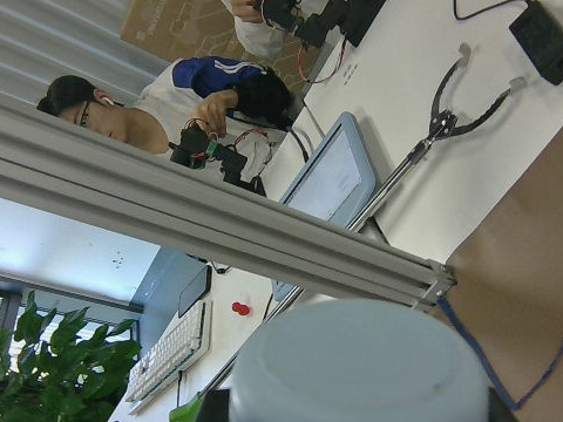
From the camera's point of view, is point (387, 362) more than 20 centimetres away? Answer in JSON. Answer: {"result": false}
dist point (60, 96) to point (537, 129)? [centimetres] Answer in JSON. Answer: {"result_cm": 110.3}
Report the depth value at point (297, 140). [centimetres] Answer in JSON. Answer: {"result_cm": 110.1}
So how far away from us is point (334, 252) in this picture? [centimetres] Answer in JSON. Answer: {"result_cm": 49.0}
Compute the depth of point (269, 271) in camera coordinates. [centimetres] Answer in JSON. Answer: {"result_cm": 48.2}
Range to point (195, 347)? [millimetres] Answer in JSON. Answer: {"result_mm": 1190}
